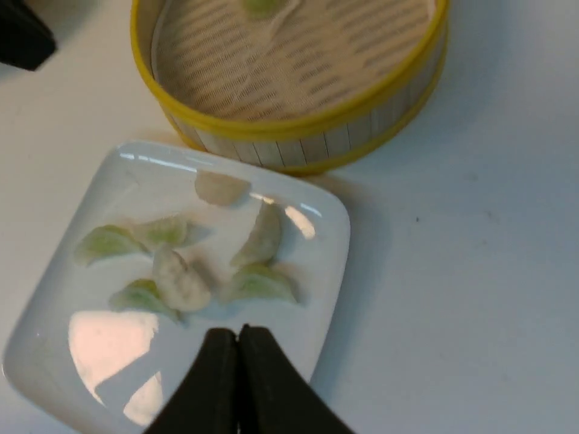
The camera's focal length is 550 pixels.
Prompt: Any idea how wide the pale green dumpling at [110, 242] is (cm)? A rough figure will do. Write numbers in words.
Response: three centimetres

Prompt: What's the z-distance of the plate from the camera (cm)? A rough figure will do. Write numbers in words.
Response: forty-three centimetres

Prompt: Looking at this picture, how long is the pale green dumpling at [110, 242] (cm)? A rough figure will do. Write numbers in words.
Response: five centimetres

